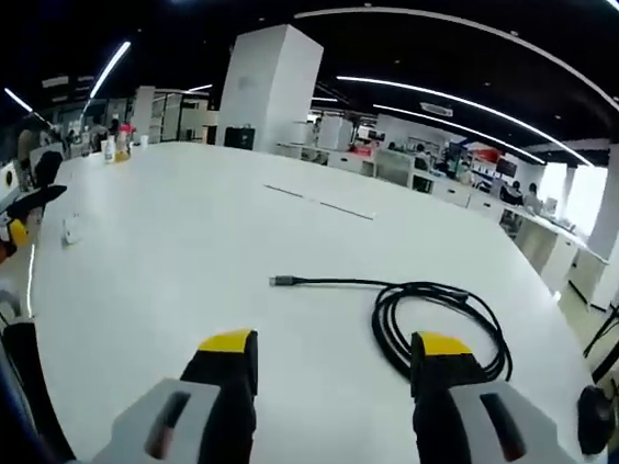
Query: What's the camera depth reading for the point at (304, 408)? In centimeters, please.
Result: 12.0
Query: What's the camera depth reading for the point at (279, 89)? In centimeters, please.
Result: 284.5
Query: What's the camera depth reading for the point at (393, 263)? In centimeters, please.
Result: 32.0
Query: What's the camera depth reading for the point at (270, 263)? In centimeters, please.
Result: 27.8
